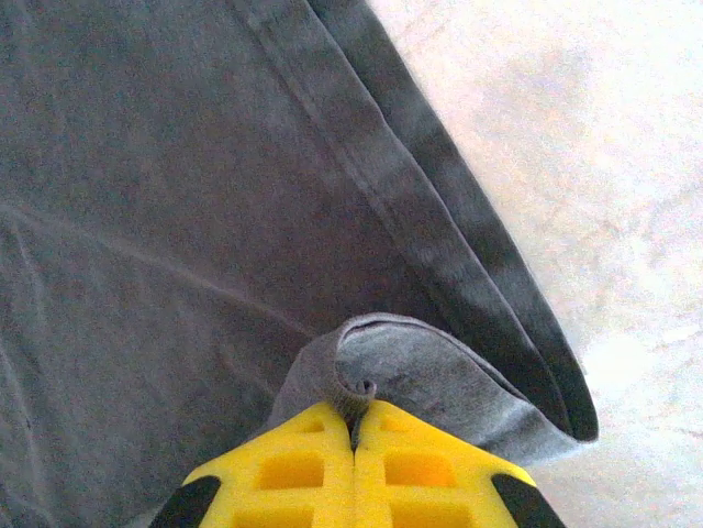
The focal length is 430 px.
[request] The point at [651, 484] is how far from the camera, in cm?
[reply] 14.9
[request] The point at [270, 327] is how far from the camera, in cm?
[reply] 18.7
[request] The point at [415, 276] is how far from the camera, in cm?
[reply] 15.5
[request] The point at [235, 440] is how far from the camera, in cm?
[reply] 22.0
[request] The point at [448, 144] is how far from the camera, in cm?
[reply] 13.6
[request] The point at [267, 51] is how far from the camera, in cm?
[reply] 14.7
